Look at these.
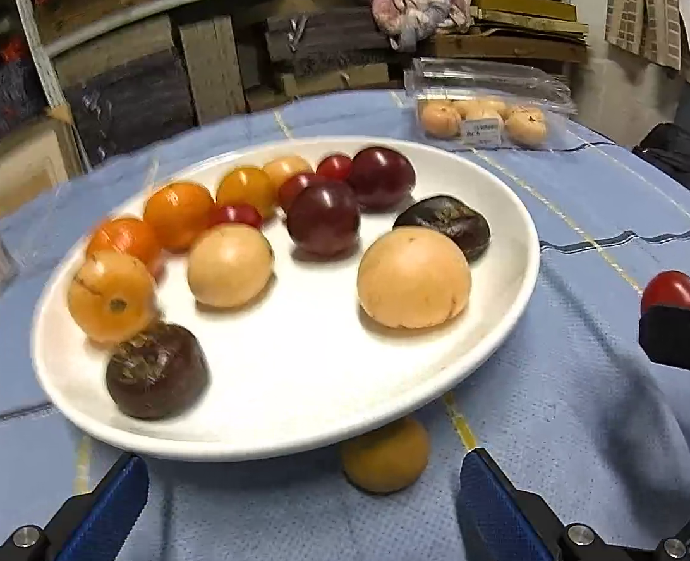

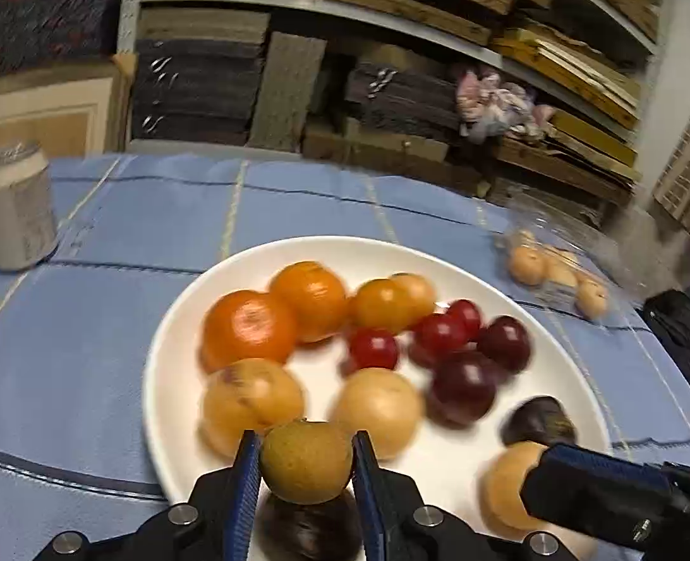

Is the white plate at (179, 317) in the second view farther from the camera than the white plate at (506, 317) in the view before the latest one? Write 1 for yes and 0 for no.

1

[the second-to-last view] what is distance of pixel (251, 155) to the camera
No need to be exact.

Around 28 centimeters.

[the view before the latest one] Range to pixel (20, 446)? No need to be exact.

Around 13 centimeters.

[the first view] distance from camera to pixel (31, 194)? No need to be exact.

Around 92 centimeters.

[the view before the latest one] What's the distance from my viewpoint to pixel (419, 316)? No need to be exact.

Around 14 centimeters.

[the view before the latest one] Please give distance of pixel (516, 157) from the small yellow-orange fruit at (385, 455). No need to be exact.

Around 32 centimeters.

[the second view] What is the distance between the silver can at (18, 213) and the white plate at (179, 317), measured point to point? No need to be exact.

Around 16 centimeters.

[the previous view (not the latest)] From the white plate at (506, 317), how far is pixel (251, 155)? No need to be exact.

Around 23 centimeters.

